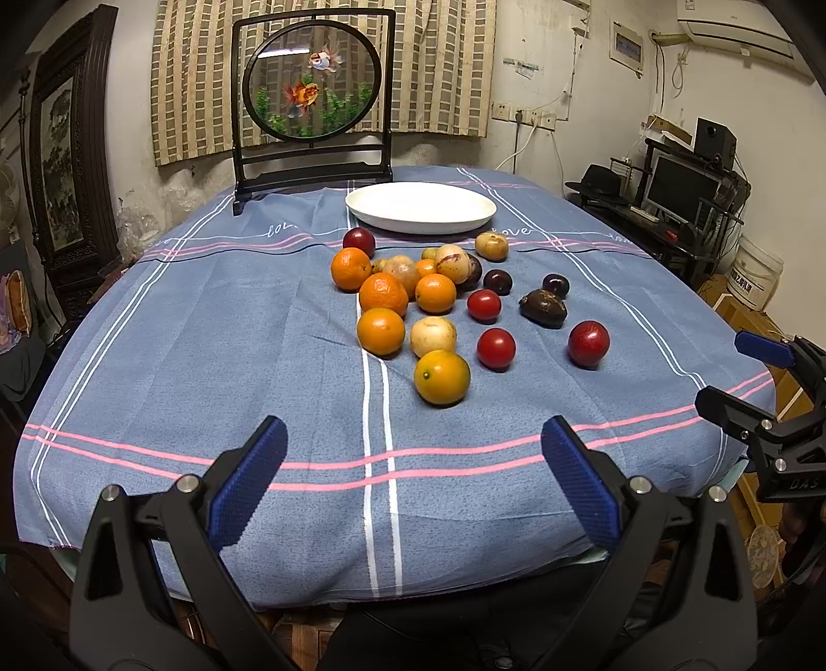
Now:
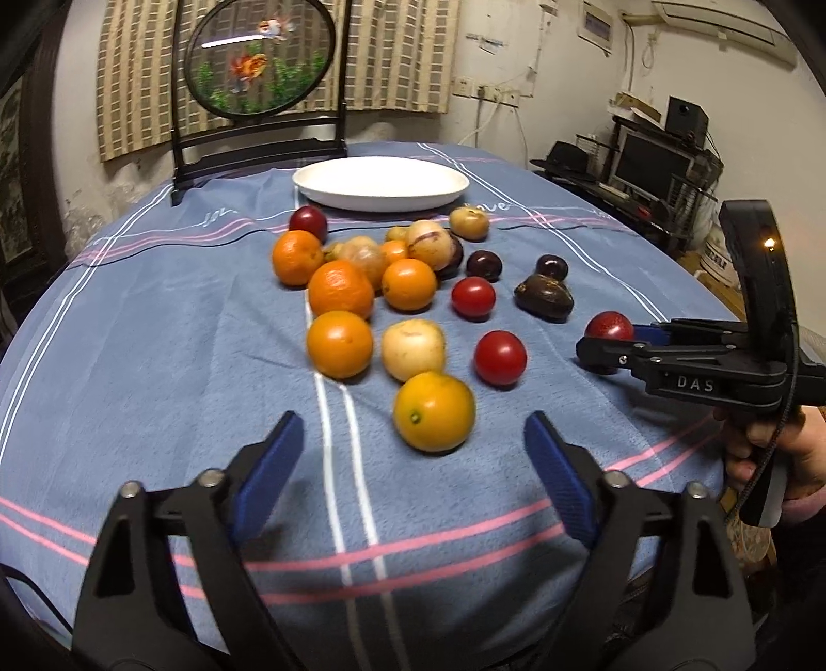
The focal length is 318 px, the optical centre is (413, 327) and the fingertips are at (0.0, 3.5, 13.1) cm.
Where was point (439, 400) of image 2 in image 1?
[443, 366]
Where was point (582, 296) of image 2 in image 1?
[578, 309]
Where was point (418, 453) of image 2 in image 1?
[428, 405]
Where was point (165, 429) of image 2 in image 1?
[244, 383]
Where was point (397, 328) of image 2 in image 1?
[422, 321]
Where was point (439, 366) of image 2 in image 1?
[449, 349]
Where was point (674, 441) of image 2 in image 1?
[633, 422]
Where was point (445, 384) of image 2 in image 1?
[448, 356]
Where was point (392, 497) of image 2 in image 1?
[405, 426]
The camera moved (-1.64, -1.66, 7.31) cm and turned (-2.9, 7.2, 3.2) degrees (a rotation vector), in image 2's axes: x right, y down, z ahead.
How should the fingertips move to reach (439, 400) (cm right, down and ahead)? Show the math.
Match in image 1: (443, 366)
Lens distortion: small
Corrected for the turn = (443, 366) rotated by (2.9, -7.2, -3.2) degrees = (405, 349)
Shift in y = 349 - 400 = -51 px
Pixels from centre = 349 - 327 = 22 px
Depth = (focal length * move down - pixels from centre * move ahead) / shift = (318 * (-1.66) - 22 * 7.31) / (-51) = (-527.88 - 160.82) / (-51) = -688.7 / (-51) = 13.5 cm
Right of the camera = (x - centre x) * depth / focal length = (439 - 413) * 13.5 / 318 = 1.1 cm
Down from the camera = (y - centre y) * depth / focal length = (400 - 327) * 13.5 / 318 = 3.1 cm
Offset = (right, down, depth) - fingertips = (1.1, 3.1, 13.5) - (0.0, 3.5, 13.1) = (1.1, -0.4, 0.4) cm
Between the fingers? maybe
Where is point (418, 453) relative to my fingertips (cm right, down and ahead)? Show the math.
Match in image 1: (428, 405)
Lens distortion: small
Corrected for the turn = (428, 405) rotated by (2.9, -7.2, -3.2) degrees = (392, 388)
Shift in y = 388 - 453 = -65 px
Pixels from centre = 388 - 327 = 61 px
Depth = (focal length * move down - pixels from centre * move ahead) / shift = (318 * (-1.66) - 61 * 7.31) / (-65) = (-527.88 - 445.91) / (-65) = -973.79 / (-65) = 15.0 cm
Right of the camera ~ 0.3 cm
Down from the camera ~ 6.3 cm
Offset = (right, down, depth) - fingertips = (0.3, 6.3, 15.0) - (0.0, 3.5, 13.1) = (0.3, 2.8, 1.9) cm
Between the fingers? no
